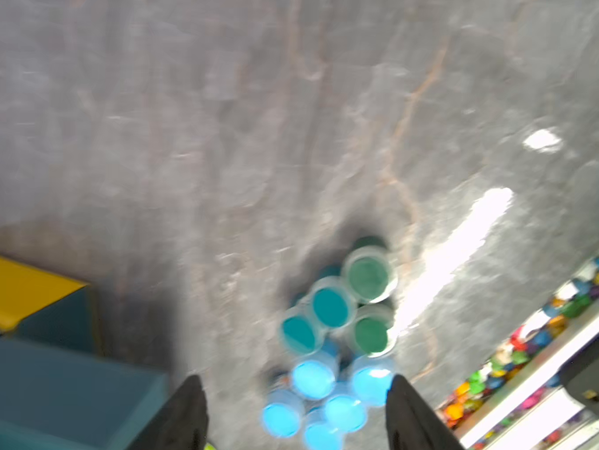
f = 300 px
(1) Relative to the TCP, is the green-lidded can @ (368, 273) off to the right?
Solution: Yes.
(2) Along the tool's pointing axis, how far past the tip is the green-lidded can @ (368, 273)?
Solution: Looks like 97 millimetres.
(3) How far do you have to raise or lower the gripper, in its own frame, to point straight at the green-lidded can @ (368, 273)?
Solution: It's 23 millimetres down in the gripper's frame.
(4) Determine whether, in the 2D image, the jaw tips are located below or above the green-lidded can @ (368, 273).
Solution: The jaw tips appear below the green-lidded can @ (368, 273) in the 2D image.
